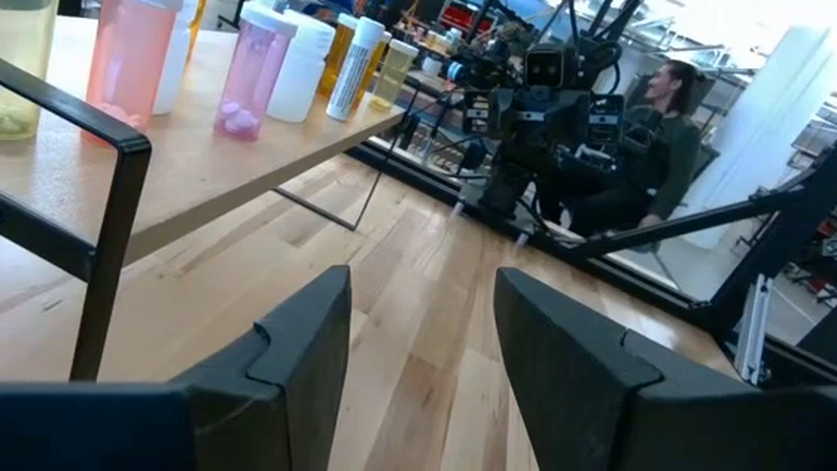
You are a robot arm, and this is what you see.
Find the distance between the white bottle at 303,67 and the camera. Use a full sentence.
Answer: The picture puts the white bottle at 303,67 at a depth of 28.9 centimeters.
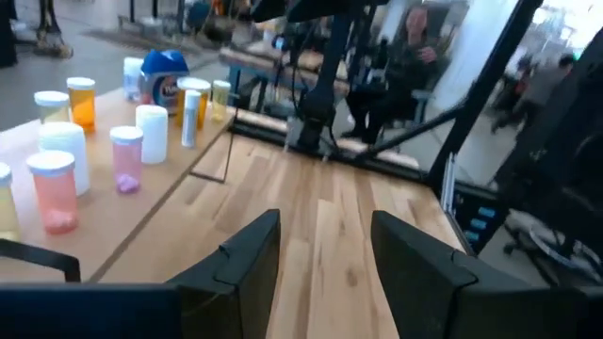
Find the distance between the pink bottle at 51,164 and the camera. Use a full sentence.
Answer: The picture puts the pink bottle at 51,164 at a depth of 20.9 centimeters.
